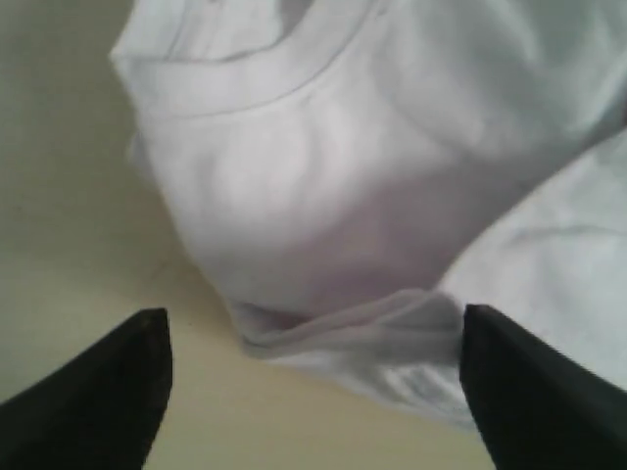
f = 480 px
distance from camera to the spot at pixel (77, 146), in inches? 7.8 in
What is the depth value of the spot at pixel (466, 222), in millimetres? 193 mm
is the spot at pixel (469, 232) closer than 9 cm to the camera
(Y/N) N
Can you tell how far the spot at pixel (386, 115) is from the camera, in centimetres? 19.1 cm
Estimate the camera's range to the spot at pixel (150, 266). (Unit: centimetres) 20.2 cm
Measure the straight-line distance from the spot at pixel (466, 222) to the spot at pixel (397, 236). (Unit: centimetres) 2.8 cm
